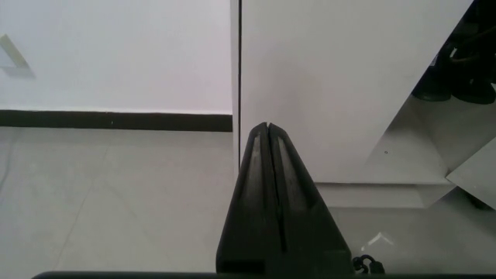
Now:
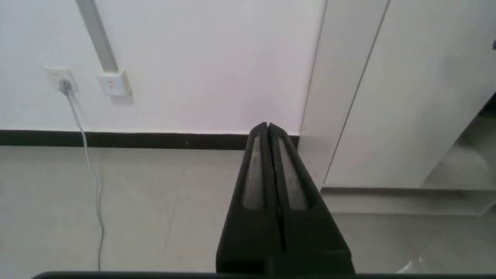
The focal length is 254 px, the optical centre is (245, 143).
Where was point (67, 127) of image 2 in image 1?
out of view
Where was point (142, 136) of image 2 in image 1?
[56, 115]
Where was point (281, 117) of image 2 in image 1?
[212, 94]
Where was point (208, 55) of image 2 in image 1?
[102, 16]
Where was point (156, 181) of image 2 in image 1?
[69, 166]
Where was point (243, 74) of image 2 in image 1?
[152, 41]
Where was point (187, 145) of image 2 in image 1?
[109, 125]
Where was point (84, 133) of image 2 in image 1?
out of view
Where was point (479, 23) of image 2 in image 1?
out of view
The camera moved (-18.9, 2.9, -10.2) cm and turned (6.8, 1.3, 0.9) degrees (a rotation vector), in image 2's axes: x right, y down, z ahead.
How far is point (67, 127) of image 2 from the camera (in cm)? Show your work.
In image 1: out of view, so can't triangulate
Estimated depth ≈ 69.6 cm
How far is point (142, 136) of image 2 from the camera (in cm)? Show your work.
In image 1: (56, 115)
Lens distortion: small
Corrected for the turn = (56, 115) rotated by (-6.8, -1.3, -0.9) degrees = (48, 148)
Shift in x = 48 - 142 = -94 px
Pixels from centre = 48 - 245 = -197 px
Depth = (focal length * move right - pixels from centre * move ahead) / shift = (254 * (-18.9) - (-197) * (-10.2)) / (-94) = (-4800.6 - 2009.4) / (-94) = -6810 / (-94) = 72.4 cm
